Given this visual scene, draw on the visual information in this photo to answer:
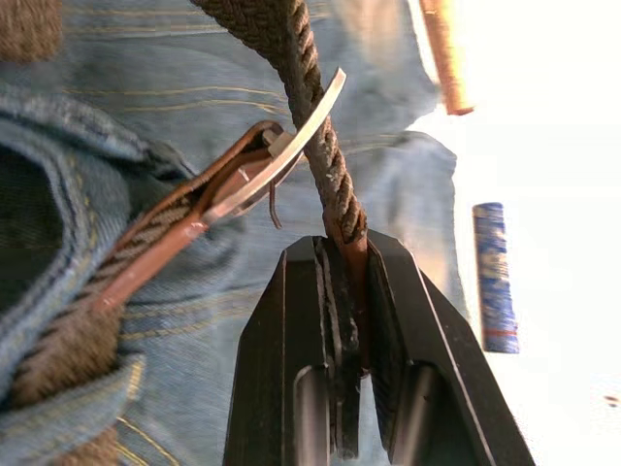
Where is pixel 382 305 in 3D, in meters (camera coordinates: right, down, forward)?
(0.012, 0.014, 0.067)

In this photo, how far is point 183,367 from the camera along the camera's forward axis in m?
0.144

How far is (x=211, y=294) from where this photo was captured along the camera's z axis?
157mm

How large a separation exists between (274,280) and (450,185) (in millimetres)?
410

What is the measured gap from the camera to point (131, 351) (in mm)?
127

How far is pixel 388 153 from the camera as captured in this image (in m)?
0.295

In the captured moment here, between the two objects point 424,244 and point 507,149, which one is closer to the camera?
point 424,244

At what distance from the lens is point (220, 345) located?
0.161 m

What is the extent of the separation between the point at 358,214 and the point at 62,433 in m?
0.086

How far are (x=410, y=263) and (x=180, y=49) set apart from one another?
14.9 cm

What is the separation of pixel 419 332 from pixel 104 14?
15.8cm

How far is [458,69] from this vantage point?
0.483 m

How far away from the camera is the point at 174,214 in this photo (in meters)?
0.092

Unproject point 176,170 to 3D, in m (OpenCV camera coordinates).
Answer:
(-0.048, -0.020, 0.136)

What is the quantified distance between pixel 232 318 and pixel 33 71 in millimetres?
114

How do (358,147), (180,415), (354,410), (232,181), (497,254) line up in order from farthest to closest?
(497,254), (358,147), (180,415), (232,181), (354,410)

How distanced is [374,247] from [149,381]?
0.336ft

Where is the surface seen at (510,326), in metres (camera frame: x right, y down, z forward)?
(0.267, 0.132, 0.506)

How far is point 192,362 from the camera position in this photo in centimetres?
14.8

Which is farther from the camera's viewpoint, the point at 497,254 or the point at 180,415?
the point at 497,254

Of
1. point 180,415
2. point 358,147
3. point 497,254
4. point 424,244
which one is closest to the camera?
point 180,415

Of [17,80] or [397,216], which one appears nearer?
[17,80]

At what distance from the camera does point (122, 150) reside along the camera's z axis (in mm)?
110
